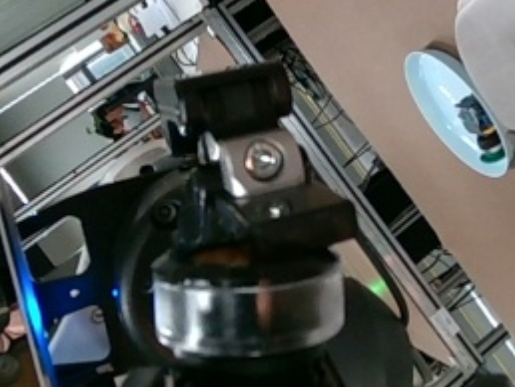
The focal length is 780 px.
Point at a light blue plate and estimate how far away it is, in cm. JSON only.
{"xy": [438, 80], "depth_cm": 90.5}
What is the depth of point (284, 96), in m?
0.195
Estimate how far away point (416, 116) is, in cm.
109.8
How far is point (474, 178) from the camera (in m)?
1.059
